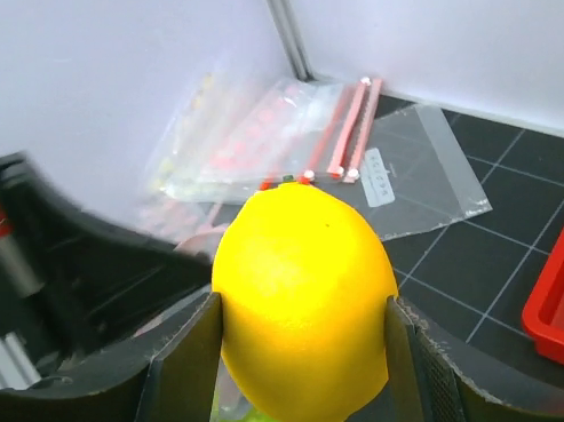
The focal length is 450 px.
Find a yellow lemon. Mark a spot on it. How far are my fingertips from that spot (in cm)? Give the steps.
Where the fingertips would meet: at (303, 308), depth ≈ 14.9 cm
Yellow lemon: at (303, 280), depth ≈ 13.3 cm
Ahead = object depth - fingertip depth = 13.3 - 14.9 = -1.6 cm
Right of the fingertips ≈ 0.0 cm
Down from the fingertips ≈ -1.0 cm
Straight-line distance = sqrt(ahead^2 + right^2 + down^2) = sqrt((-1.6)^2 + 0.0^2 + (-1.0)^2) = 1.9 cm
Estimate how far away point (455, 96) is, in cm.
72.0
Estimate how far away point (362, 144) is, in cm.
71.8
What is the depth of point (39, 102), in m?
0.614
